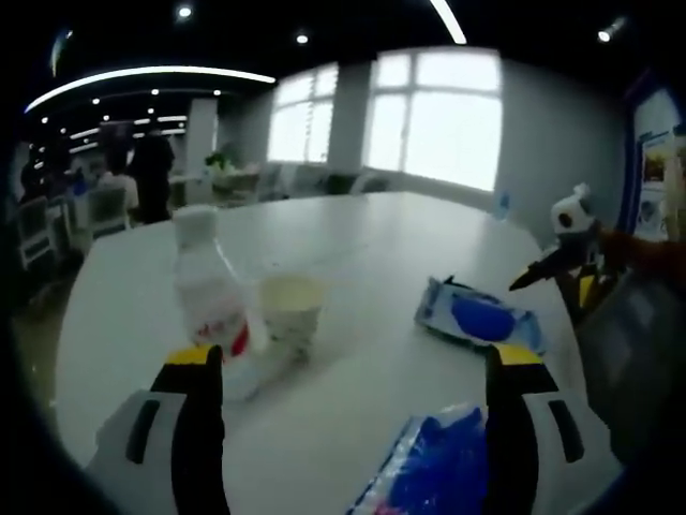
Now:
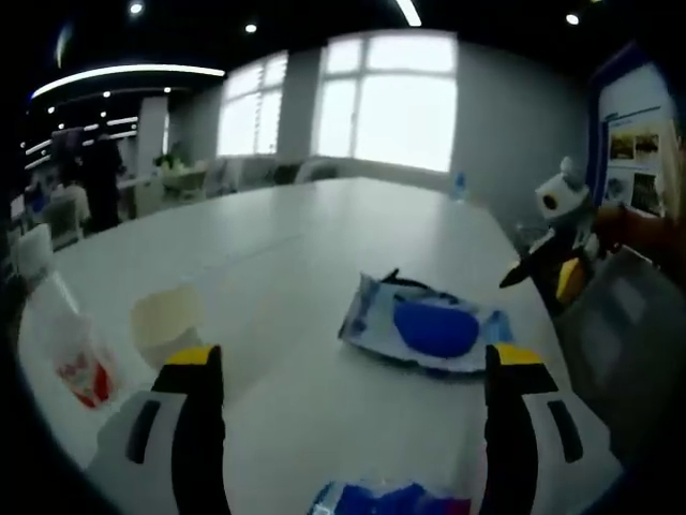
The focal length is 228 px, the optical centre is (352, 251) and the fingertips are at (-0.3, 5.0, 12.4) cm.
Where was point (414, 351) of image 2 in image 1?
[467, 334]
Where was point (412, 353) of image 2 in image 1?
[466, 335]
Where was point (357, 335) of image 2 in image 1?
[427, 318]
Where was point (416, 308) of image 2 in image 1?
[468, 304]
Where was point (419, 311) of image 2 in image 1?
[470, 306]
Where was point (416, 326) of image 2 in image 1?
[468, 317]
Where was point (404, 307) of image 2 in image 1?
[459, 302]
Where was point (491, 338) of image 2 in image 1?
[523, 331]
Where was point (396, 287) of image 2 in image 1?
[454, 287]
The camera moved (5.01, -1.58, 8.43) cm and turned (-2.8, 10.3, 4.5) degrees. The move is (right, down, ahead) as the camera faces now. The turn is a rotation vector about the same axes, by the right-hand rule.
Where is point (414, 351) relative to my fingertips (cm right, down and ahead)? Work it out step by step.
Same point in image 1: (467, 334)
Lens distortion: too large to triangulate
Depth ≈ 21.7 cm
Right of the camera ≈ 6.5 cm
Down from the camera ≈ 10.5 cm
Offset = (right, down, depth) − fingertips = (6.5, 10.5, 21.7) − (-0.3, 5.0, 12.4) = (6.8, 5.5, 9.3) cm
If I closed now, would that point be between the fingertips? no
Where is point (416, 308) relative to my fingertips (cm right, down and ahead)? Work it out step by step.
Same point in image 1: (468, 304)
Lens distortion: too large to triangulate
Depth ≈ 27.0 cm
Right of the camera ≈ 8.0 cm
Down from the camera ≈ 7.1 cm
Offset = (right, down, depth) − fingertips = (8.0, 7.1, 27.0) − (-0.3, 5.0, 12.4) = (8.3, 2.1, 14.6) cm
If I closed now, would that point be between the fingertips? no
